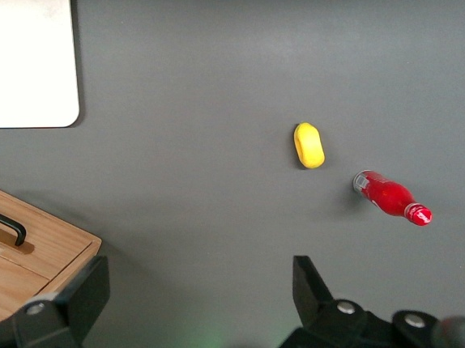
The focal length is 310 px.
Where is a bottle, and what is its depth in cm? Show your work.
Pixel: (385, 193)
Endpoints: (384, 211), (402, 185)
Size in the image = √((402 − 384)² + (211 − 185)²) = 32 px
Real size ≈ 5.0 cm
Depth = focal length × real size ÷ size in the image = 310 × 5.0 ÷ 32 = 48.4 cm
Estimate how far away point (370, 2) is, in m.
0.56
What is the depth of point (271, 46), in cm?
57.1
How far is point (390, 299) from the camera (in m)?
0.65
